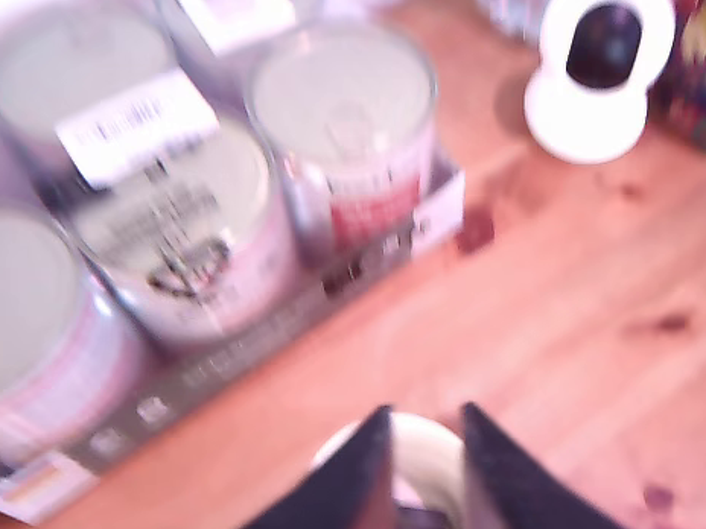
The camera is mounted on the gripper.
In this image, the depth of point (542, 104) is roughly 464 mm.
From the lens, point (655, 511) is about 355 mm away.
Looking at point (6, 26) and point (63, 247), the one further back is point (6, 26).
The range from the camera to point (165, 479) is 383 mm.
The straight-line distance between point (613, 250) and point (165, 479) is 303 mm.
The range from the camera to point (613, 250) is 437 mm.
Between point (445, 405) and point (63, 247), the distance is 216 mm.
